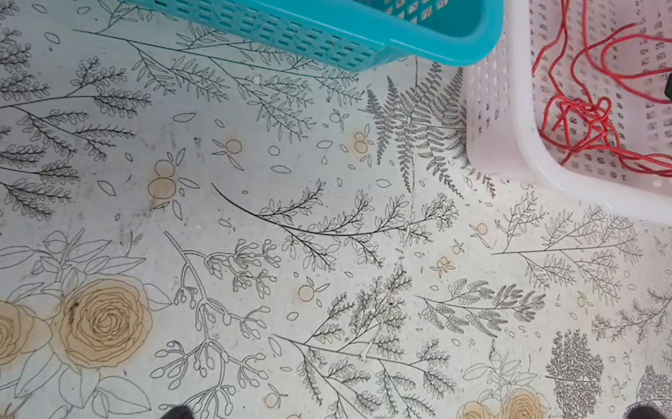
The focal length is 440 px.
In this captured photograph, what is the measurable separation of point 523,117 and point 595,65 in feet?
0.765

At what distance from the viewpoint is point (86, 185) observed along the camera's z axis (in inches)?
9.62

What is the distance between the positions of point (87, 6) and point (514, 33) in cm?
22.6

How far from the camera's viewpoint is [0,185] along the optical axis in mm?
235

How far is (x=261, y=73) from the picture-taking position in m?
0.279

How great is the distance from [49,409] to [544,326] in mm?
294

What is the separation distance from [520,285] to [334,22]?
0.757ft

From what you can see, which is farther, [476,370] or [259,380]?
[476,370]

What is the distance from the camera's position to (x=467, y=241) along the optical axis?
307mm

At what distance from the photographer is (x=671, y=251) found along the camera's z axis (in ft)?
1.227

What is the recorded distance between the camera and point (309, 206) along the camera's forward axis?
27.5cm

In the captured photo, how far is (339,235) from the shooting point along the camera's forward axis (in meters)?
0.279

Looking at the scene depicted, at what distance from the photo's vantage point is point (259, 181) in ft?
0.884

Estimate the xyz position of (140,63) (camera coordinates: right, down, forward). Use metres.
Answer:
(-0.103, -0.076, 0.260)

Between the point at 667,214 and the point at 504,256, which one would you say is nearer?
the point at 667,214

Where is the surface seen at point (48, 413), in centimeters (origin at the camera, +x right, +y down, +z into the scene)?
(-12.3, 8.3, 22.9)

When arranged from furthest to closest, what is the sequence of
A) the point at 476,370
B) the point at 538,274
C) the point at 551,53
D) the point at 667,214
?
the point at 551,53, the point at 538,274, the point at 476,370, the point at 667,214

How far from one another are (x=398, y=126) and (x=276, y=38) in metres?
0.096

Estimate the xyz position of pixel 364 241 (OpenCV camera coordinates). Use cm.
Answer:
(2.0, 1.9, 28.4)

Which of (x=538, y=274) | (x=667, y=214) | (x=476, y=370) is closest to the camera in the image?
(x=667, y=214)

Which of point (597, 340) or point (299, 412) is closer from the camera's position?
point (299, 412)

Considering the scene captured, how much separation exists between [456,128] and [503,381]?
17.2 centimetres

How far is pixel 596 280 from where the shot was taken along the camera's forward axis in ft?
1.111
